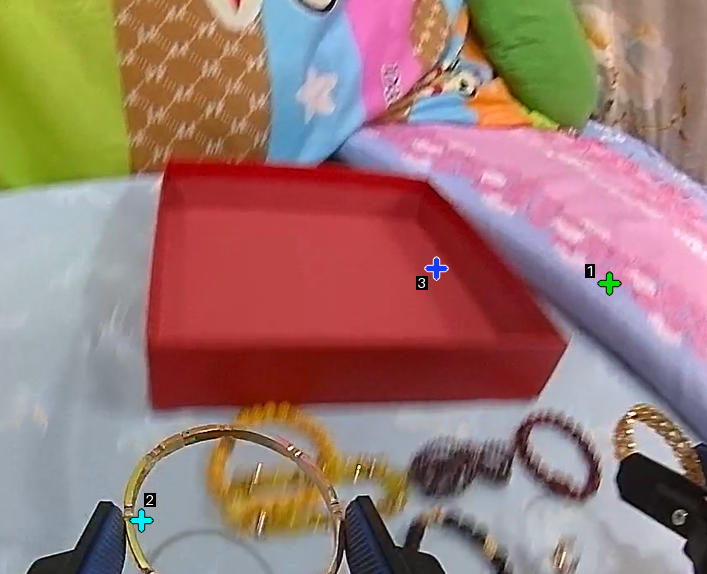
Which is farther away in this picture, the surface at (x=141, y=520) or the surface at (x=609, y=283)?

surface at (x=609, y=283)

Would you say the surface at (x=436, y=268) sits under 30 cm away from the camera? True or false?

False.

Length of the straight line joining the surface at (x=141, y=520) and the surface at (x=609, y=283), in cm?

40.7

